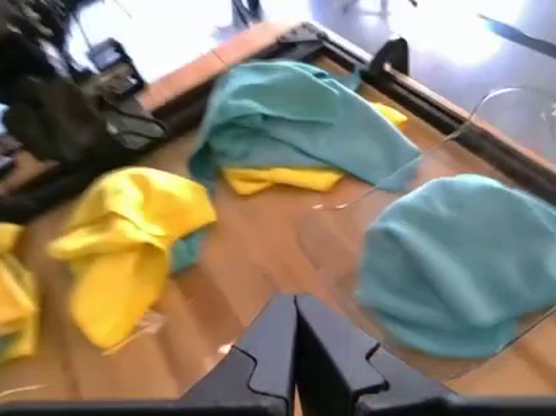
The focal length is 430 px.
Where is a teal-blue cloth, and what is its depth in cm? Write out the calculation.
Position in the image: (478, 256)
Endpoints: (385, 324), (542, 200)
Apparent size = √((542 - 385)² + (324 - 200)²) = 200 px
Real size ≈ 17.0 cm
Depth = focal length × real size / apparent size = 430 × 17.0 / 200 = 36.5 cm
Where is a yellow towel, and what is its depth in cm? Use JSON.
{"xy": [250, 179], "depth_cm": 52.8}
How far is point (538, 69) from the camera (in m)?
1.748
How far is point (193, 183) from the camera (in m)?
0.521
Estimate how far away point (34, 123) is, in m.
0.372
